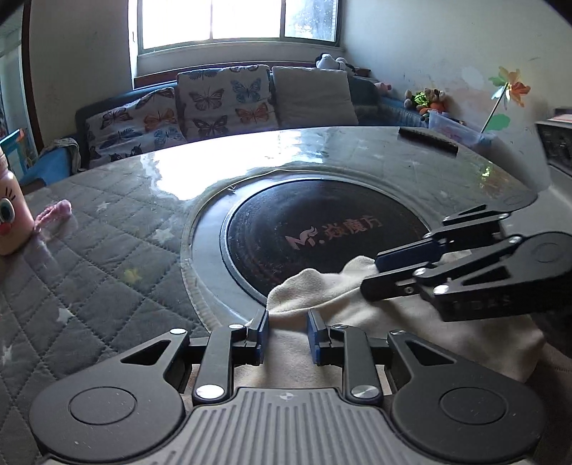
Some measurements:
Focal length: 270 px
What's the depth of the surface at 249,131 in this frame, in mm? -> around 1574 mm
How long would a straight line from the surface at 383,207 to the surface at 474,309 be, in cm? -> around 22.7 cm
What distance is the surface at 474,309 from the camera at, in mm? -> around 108 mm
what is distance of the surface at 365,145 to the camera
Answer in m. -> around 0.491 m
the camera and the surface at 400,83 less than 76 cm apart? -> no
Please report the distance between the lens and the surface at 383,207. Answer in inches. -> around 12.5 in
